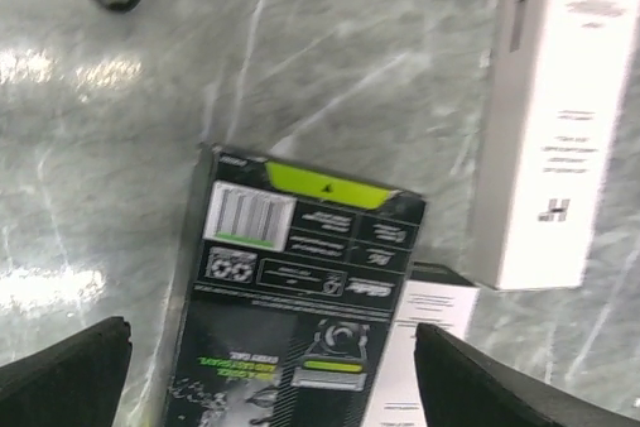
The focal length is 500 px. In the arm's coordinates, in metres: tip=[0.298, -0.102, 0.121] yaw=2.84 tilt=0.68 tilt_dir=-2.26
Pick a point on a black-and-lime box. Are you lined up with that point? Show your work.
Black-and-lime box: pixel (294, 257)
Spot straight below the gripper: (237, 282)
Offset right in the picture: about 0.023 m
Offset up in the picture: about 0.009 m
Picture right, in the arm's axes = (cos(yaw), sin(yaw)) = (cos(2.84), sin(2.84)) = (-0.955, 0.297)
Picture up, in the arm's axes = (-sin(yaw), cos(yaw)) = (-0.297, -0.955)
Move = offset right * picture right + offset up * picture up = 0.023 * (-0.955, 0.297) + 0.009 * (-0.297, -0.955) = (-0.025, -0.002) m
New position = tip + move = (0.298, -0.102) + (-0.025, -0.002) = (0.273, -0.104) m
Distance to move = sqrt((-0.025)^2 + (-0.002)^2) = 0.025 m
Lined up (within 0.02 m)? 0.025 >= 0.02, so no
